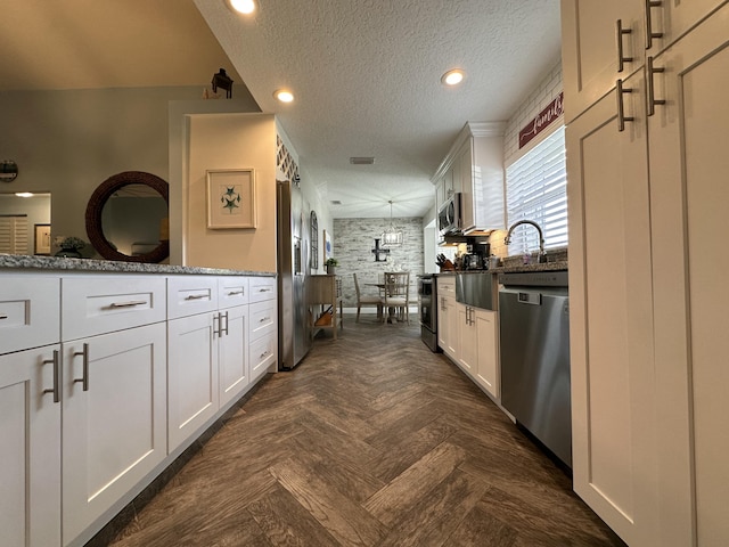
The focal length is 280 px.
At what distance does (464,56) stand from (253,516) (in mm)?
2811

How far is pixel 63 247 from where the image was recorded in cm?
295

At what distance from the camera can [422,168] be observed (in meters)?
4.16

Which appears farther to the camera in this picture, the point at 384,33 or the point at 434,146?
the point at 434,146

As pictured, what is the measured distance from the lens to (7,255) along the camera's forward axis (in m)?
0.63

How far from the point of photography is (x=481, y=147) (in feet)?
9.78

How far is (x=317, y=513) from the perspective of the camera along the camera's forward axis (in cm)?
100

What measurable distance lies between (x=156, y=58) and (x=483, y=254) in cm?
405

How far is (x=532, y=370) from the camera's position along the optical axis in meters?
1.33

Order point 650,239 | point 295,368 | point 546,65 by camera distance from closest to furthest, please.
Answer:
1. point 650,239
2. point 546,65
3. point 295,368

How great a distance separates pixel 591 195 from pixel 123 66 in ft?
14.3

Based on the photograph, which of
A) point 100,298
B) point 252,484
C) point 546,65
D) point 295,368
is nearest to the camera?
point 100,298

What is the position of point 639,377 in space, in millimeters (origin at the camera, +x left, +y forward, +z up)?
(-700, 723, -265)

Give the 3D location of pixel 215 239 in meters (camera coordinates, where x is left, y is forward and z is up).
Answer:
(1.47, 2.82, 0.33)

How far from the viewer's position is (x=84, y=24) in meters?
2.65

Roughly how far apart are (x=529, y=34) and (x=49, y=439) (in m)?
2.90

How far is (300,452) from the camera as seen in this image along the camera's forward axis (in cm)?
137

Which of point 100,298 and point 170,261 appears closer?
point 100,298

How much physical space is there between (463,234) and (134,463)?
3299 mm

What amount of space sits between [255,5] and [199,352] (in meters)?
1.95

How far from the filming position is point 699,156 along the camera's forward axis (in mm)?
578

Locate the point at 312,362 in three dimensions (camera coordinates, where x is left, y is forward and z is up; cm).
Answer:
(53, 288, -91)

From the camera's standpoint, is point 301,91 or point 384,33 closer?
point 384,33
